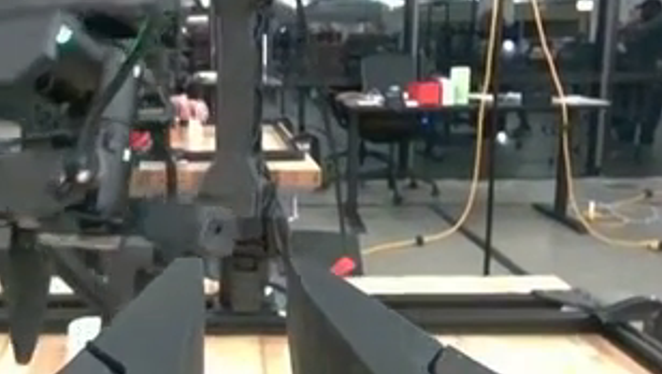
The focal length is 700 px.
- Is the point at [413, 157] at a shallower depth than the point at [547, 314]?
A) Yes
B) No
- B
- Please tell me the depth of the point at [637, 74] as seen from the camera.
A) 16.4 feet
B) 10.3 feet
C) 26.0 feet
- A
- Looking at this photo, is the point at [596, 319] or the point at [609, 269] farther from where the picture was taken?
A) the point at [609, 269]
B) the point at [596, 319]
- A
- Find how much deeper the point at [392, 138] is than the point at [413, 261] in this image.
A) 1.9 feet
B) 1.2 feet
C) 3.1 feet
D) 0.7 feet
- A
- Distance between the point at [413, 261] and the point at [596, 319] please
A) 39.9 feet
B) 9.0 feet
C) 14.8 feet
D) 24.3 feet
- B
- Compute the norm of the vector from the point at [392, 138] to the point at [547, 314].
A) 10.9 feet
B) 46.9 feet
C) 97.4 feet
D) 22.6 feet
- A
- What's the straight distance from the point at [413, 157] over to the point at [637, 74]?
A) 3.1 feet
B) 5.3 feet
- B
